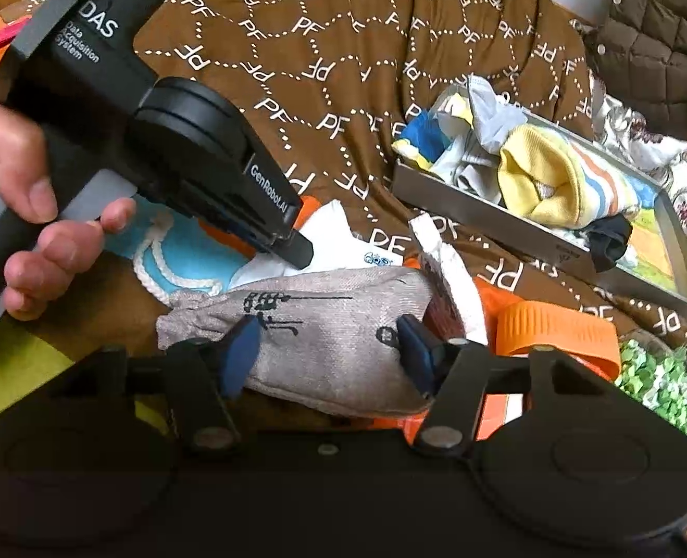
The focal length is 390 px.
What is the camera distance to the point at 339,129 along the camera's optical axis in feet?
1.334

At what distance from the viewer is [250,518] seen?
0.043 m

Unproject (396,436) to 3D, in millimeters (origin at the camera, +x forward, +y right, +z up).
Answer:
(63, 9, -28)

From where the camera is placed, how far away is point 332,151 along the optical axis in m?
0.396

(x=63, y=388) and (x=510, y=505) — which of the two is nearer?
(x=510, y=505)

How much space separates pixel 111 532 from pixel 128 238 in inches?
9.34

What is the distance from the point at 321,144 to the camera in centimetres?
39.4

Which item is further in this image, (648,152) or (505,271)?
(648,152)

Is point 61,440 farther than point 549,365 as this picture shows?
No

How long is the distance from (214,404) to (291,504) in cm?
2.9

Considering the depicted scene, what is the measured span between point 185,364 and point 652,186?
0.730m

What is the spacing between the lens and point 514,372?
86mm

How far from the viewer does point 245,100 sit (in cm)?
36.7

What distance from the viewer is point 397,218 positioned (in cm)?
36.9

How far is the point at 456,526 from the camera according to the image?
0.137 feet

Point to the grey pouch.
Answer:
[322,329]

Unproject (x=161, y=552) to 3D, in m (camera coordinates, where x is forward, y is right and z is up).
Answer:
(0.035, -0.022, -0.035)

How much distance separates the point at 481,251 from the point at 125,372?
1.041ft
